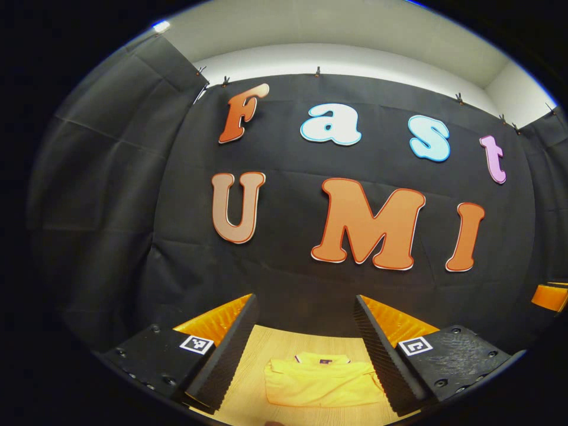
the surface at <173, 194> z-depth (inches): 31.6
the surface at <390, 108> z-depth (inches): 25.5
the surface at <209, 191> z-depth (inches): 33.5
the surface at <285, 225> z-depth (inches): 27.2
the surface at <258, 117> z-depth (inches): 31.6
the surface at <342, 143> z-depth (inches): 26.7
